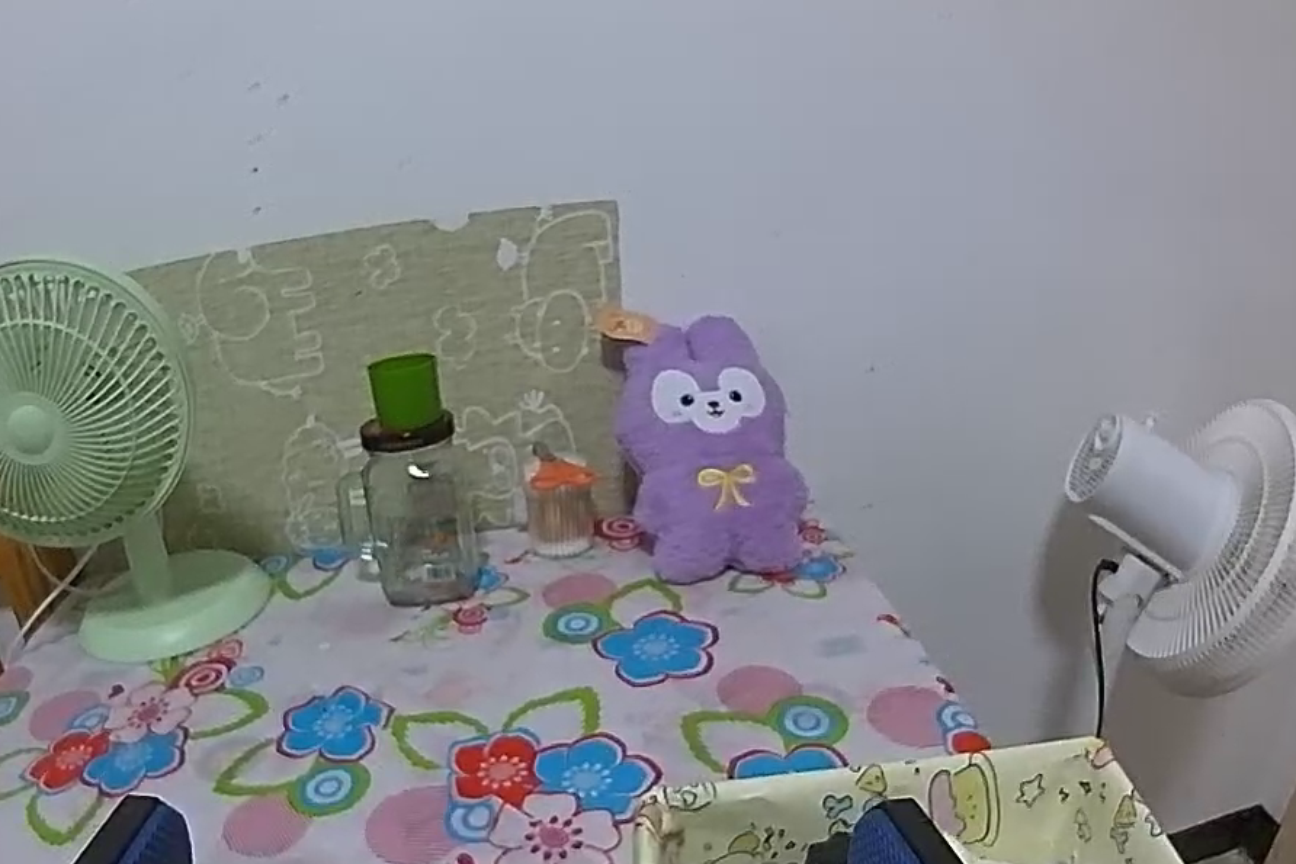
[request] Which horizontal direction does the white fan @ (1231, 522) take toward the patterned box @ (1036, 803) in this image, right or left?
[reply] left
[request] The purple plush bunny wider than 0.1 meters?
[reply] yes
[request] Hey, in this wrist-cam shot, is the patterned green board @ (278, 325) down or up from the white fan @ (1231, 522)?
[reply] up
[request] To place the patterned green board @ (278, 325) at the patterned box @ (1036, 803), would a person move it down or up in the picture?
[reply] down
